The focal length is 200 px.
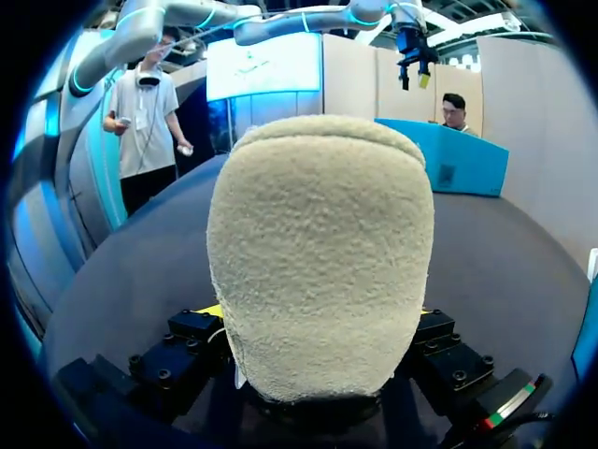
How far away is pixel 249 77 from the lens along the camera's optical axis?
129.6cm

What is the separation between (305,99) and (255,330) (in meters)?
1.965

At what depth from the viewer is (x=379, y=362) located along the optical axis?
0.049 m

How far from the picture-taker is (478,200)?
32.8cm

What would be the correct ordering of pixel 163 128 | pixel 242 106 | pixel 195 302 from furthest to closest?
pixel 242 106 > pixel 163 128 > pixel 195 302

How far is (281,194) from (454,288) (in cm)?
18.1

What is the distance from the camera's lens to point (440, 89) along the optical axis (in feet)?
5.200

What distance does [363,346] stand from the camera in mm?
48

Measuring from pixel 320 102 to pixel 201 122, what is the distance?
4.060 ft

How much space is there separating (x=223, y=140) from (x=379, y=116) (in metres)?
1.734

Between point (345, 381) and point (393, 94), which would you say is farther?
point (393, 94)

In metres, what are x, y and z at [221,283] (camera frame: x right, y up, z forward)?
(-0.026, -0.016, 0.051)

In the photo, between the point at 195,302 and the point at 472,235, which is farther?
the point at 472,235

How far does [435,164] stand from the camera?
0.322 meters

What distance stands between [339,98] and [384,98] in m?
0.554

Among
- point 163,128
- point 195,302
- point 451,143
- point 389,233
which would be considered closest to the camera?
point 389,233

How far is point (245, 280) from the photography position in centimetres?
4.8

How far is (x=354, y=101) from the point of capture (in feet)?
5.593

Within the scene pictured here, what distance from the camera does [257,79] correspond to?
1325mm

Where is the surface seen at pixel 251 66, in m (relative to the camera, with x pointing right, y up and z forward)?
(-0.537, 1.447, 1.238)

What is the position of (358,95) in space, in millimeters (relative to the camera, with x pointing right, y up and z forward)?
(485, 1410, 1683)

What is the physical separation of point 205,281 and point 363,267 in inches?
6.44

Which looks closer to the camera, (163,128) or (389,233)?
(389,233)
